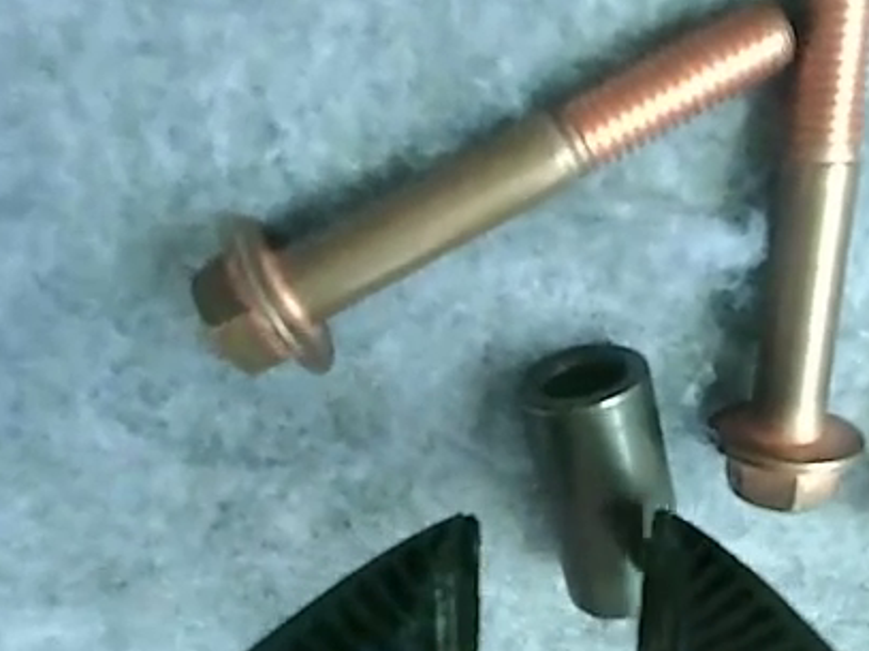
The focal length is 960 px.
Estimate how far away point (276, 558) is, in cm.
13.7
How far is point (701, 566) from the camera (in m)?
0.11
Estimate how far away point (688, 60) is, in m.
0.11
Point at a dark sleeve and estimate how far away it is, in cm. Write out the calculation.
Location: (598, 464)
Edge pixels: (576, 346), (630, 616)
Apparent span = sqrt((630 - 576)^2 + (616 - 346)^2) = 275 px
Actual span ≈ 3.8 cm
Depth = focal length * actual span / apparent span = 960 * 3.8 / 275 = 13.3 cm
